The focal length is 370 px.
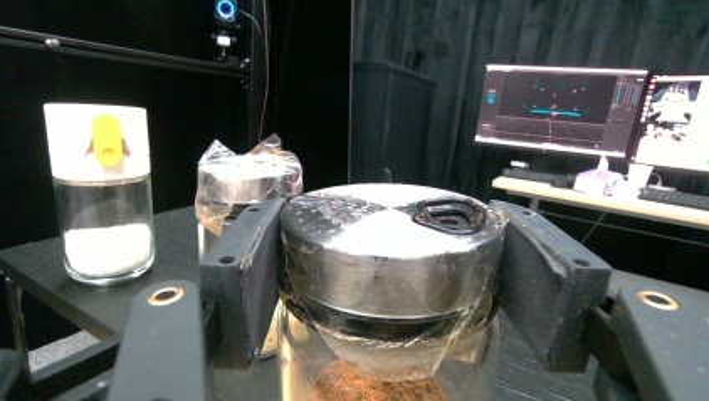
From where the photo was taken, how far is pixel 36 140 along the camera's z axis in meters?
0.948

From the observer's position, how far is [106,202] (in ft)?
0.817

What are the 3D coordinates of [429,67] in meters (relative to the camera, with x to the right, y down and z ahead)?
(0.420, -0.745, 2.045)

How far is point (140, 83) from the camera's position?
1119 millimetres

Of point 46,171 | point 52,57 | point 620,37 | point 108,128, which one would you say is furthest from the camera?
point 620,37

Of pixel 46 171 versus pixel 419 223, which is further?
pixel 46 171

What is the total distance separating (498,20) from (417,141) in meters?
0.727

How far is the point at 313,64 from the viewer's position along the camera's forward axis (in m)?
1.392

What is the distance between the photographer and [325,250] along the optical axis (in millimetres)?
63

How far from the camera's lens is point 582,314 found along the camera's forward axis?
67 millimetres

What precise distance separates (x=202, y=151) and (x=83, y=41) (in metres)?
0.505

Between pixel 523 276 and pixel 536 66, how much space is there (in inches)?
69.20

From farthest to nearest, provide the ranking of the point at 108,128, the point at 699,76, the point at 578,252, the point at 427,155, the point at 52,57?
the point at 427,155
the point at 699,76
the point at 52,57
the point at 108,128
the point at 578,252

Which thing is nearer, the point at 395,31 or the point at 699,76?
the point at 699,76

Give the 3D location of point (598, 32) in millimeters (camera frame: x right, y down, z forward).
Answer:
(1096, -753, 1622)

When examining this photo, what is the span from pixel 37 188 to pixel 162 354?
4.093 ft

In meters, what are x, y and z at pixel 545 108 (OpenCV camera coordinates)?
(0.821, -0.398, 1.563)

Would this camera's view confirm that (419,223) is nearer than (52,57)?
Yes

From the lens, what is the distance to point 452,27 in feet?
6.403

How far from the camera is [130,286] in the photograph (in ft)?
0.893

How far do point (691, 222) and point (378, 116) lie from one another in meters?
1.089

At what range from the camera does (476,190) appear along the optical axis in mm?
2000
